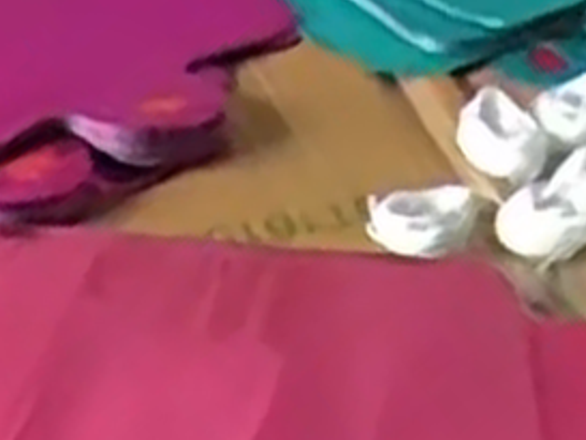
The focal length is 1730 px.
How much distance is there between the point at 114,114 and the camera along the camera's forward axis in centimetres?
53.3

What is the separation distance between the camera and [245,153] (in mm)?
540

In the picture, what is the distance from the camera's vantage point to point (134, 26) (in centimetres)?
58.0

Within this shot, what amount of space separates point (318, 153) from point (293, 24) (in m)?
0.073

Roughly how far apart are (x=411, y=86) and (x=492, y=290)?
12.2cm

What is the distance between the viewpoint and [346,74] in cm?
57.0

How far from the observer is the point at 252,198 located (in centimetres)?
51.9

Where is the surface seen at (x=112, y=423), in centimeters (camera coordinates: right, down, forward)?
(-4.3, 4.9, 42.5)

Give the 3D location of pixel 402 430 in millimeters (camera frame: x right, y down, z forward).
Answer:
(26, 51, 418)

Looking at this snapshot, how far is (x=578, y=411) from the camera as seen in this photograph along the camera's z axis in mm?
428

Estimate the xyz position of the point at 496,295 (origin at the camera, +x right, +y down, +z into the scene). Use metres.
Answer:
(0.054, 0.020, 0.460)

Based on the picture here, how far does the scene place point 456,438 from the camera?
416 mm

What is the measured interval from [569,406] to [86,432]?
0.387 feet

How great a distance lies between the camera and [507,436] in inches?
16.45

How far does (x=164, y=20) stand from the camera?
0.585 m

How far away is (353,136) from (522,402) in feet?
0.461
